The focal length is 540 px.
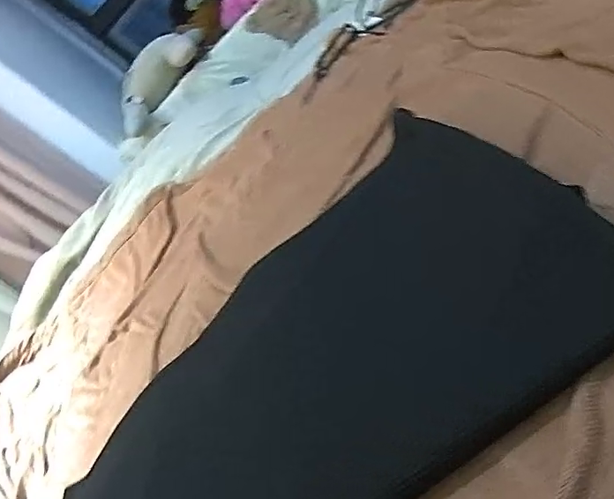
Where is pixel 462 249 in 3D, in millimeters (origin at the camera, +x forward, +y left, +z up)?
(301, -83, 2)

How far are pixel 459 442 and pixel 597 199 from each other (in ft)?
0.47

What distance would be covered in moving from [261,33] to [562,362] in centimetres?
155.6

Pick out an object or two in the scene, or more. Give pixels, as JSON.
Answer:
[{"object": "cable", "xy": [357, 26]}]

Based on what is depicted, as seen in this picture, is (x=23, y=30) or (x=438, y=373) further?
(x=23, y=30)

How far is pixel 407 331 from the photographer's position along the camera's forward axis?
0.954 feet

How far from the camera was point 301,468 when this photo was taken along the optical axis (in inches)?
11.27

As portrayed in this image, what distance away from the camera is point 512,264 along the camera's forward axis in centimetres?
26.3

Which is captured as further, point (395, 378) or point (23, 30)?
point (23, 30)

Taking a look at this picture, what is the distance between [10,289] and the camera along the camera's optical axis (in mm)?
1914

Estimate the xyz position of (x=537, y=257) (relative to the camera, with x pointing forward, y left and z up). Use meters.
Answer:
(0.252, -0.106, 0.000)

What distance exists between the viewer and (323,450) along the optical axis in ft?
0.92

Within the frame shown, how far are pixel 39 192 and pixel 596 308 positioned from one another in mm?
1897

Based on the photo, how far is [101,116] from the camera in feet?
6.33

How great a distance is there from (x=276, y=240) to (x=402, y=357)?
287mm

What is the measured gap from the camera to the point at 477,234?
0.30m

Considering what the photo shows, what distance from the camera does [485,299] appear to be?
0.26 meters
